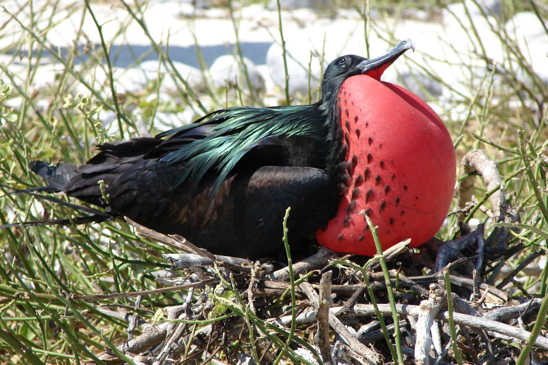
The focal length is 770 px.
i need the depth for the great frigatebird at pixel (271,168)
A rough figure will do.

Roughly 108 centimeters from the viewpoint.

